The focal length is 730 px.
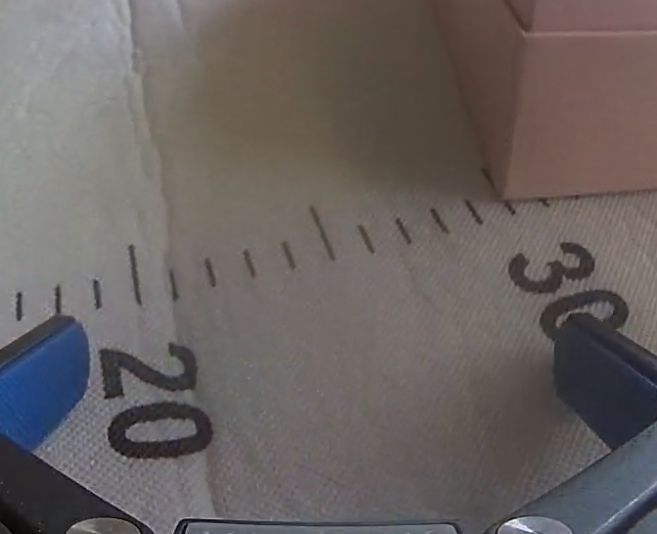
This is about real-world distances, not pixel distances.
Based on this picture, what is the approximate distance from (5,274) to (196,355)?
0.059 metres

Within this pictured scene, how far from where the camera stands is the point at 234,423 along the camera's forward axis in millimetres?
152

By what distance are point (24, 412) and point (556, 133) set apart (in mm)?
138

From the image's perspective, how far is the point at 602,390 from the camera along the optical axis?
12.0 centimetres

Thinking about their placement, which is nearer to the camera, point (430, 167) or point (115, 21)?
point (430, 167)

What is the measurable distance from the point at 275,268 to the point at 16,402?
0.085 metres

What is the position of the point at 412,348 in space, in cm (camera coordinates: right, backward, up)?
(1.9, -16.4, -1.9)

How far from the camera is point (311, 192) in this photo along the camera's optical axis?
7.93 inches

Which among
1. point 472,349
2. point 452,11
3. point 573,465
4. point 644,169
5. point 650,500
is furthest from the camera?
point 452,11

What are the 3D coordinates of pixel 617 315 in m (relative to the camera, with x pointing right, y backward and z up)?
(0.069, -0.167, -0.014)

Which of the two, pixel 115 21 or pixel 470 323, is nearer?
pixel 470 323

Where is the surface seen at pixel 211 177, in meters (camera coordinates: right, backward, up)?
(-0.033, -0.206, 0.025)

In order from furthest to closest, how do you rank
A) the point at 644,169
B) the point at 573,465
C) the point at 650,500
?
1. the point at 644,169
2. the point at 573,465
3. the point at 650,500

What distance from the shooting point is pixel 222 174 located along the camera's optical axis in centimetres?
20.7

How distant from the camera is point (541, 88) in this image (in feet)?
0.547

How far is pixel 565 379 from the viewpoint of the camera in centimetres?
14.1

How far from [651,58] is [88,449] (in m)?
0.158

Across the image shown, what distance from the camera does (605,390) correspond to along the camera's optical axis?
0.119 m

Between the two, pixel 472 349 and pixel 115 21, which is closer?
pixel 472 349

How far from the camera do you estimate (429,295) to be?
0.575 ft

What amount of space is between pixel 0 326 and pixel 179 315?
45mm

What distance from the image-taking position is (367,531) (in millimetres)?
67
